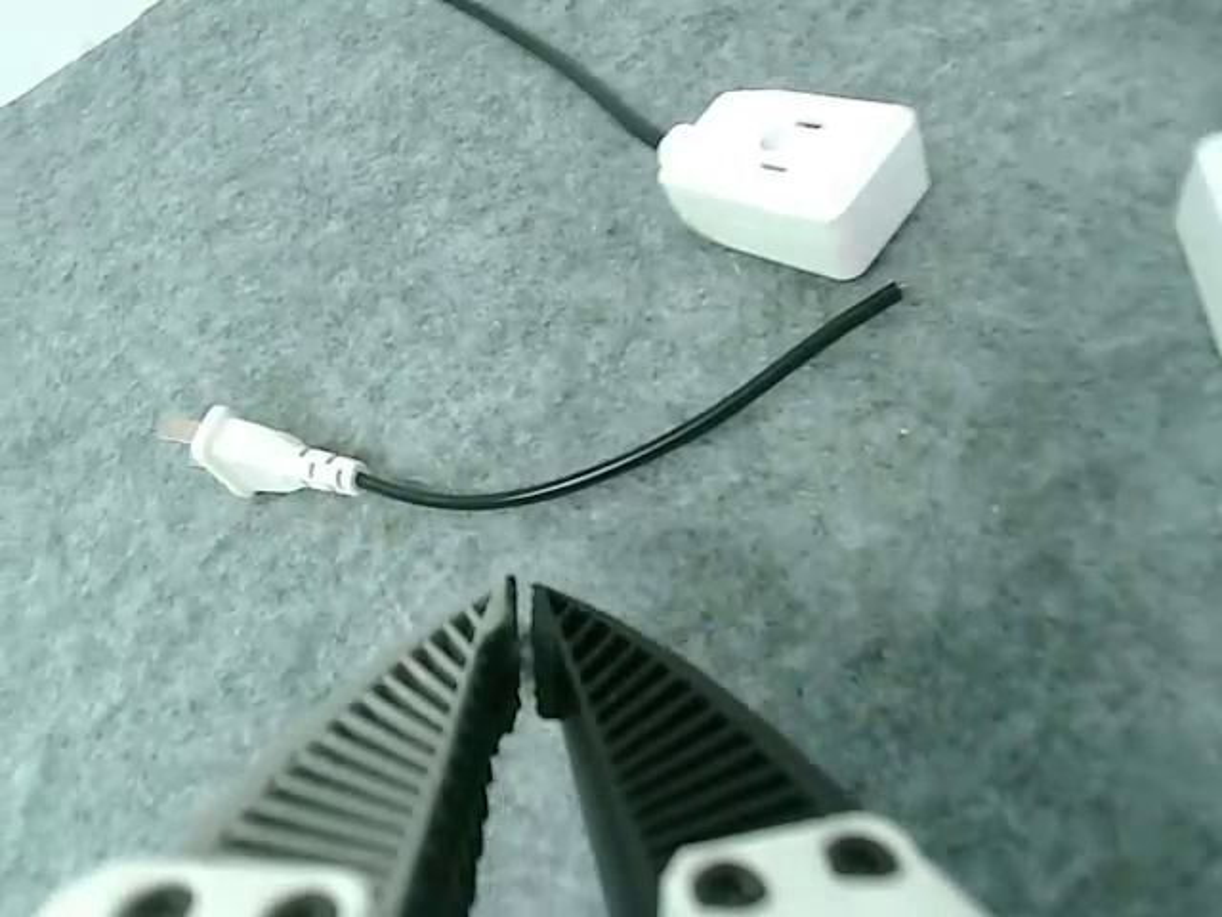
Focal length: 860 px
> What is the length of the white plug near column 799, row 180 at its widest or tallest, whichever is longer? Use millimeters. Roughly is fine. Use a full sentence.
Measured along its longest side, the white plug near column 799, row 180 is about 53 millimetres.
